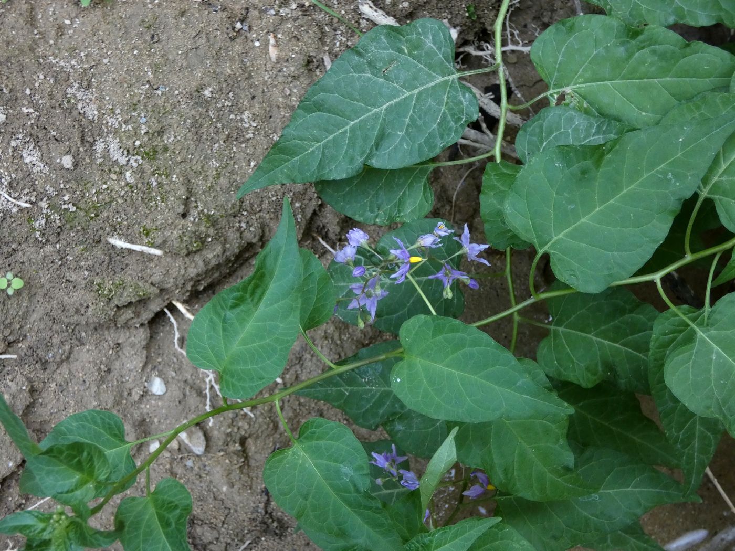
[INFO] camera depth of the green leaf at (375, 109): 318 mm
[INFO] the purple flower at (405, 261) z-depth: 300 mm
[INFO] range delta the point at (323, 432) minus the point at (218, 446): -92 mm
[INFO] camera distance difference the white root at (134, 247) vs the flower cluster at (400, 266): 47 mm
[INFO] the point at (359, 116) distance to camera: 317 mm
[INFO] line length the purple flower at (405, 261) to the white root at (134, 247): 116 mm
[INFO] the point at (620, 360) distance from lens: 324 mm
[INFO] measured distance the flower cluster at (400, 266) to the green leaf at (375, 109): 56 mm
